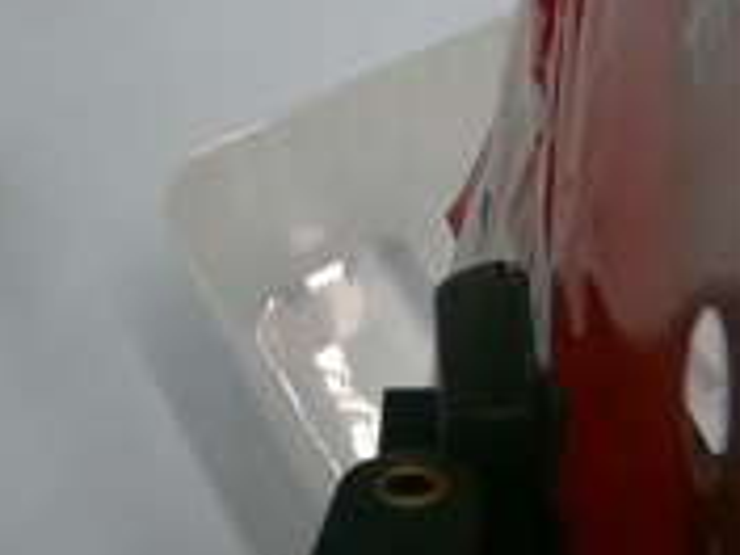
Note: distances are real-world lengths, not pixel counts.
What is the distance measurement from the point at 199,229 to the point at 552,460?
0.232 m

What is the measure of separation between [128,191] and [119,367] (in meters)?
0.082

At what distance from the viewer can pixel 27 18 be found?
44.6cm

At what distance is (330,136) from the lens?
1.027ft

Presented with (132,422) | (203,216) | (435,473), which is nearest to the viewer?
(435,473)

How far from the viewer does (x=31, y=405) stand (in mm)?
347

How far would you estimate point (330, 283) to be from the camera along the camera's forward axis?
1.218 feet

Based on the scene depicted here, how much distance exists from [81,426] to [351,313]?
0.355 ft

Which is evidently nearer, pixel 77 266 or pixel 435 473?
pixel 435 473

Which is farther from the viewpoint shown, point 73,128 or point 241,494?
point 73,128

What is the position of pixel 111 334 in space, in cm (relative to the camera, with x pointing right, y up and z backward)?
(-9.9, -2.2, -36.2)

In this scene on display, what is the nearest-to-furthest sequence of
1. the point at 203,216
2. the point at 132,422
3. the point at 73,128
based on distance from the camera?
the point at 203,216 → the point at 132,422 → the point at 73,128

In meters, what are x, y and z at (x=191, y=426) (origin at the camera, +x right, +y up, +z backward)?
(-0.065, -0.055, -0.342)

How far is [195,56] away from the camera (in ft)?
1.426

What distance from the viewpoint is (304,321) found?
363 mm

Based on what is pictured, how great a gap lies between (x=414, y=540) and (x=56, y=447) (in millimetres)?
297

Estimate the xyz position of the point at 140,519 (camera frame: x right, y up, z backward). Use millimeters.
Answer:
(-79, -84, -325)

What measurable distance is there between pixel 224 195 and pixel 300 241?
5.1 centimetres

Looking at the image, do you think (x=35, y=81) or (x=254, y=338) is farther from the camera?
(x=35, y=81)

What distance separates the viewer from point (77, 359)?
0.356 metres

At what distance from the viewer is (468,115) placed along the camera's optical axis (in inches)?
13.70

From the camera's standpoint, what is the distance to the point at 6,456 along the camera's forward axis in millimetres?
337

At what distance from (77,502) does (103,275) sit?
92mm
